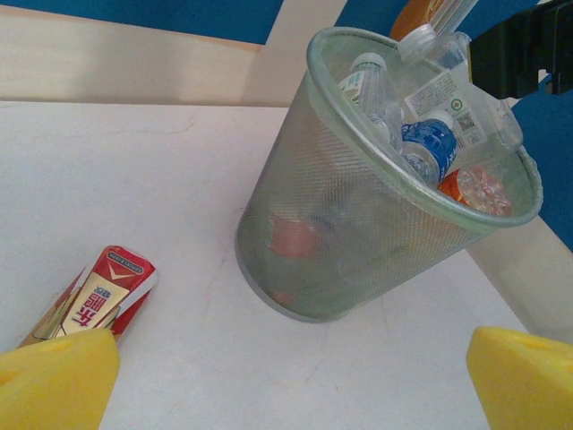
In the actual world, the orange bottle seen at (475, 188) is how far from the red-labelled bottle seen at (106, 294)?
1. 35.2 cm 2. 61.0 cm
1.
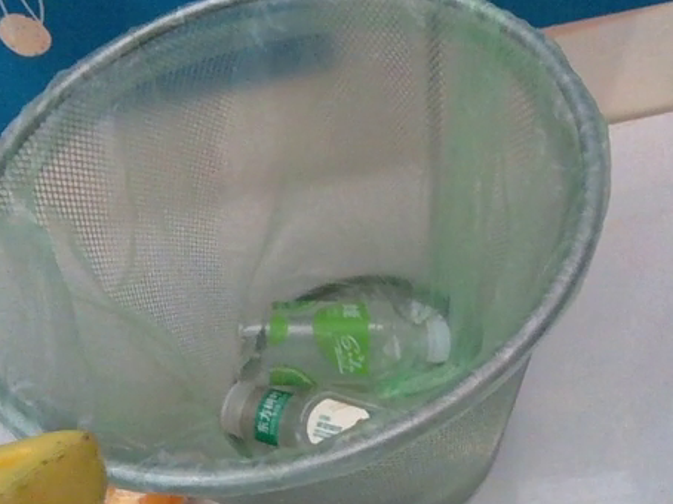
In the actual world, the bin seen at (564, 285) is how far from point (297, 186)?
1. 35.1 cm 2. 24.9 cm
2.
